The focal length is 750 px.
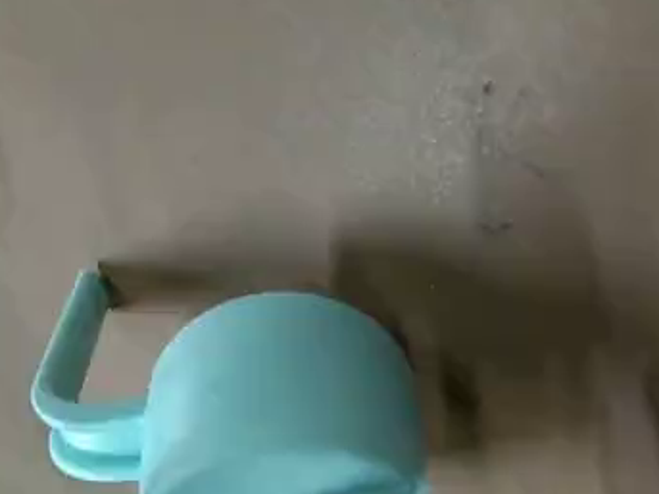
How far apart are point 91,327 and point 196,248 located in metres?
0.045

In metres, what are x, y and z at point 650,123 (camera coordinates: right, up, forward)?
(0.052, 0.020, 0.124)

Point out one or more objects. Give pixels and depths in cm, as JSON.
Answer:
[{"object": "lid", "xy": [277, 456], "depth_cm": 13.5}]

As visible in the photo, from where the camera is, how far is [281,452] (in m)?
0.135

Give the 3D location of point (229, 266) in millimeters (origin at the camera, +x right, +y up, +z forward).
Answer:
(-28, -5, 208)

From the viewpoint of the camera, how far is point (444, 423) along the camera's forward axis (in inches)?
7.17

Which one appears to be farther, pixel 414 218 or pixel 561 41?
pixel 414 218

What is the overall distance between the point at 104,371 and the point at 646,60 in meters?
0.227

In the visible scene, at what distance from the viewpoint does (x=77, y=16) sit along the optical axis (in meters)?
0.204

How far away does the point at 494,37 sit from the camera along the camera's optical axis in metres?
0.134

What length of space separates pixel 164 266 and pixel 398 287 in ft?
0.285

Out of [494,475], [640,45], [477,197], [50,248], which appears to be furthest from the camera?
[50,248]

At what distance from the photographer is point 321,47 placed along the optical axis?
0.519ft

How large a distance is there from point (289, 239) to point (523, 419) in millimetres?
71

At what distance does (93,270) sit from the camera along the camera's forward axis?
256 millimetres

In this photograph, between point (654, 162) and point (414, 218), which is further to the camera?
point (414, 218)

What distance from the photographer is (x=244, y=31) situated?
0.555 feet

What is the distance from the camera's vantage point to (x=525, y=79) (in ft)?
0.439
